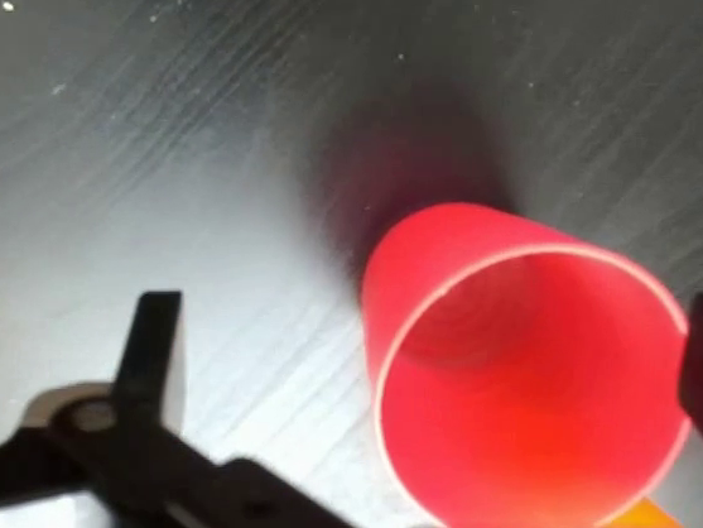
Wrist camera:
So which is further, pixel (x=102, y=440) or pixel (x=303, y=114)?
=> pixel (x=303, y=114)
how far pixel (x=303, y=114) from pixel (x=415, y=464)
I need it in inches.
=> 4.2 inches
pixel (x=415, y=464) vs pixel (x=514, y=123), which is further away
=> pixel (x=514, y=123)
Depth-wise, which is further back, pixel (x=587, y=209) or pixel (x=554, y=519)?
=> pixel (x=587, y=209)
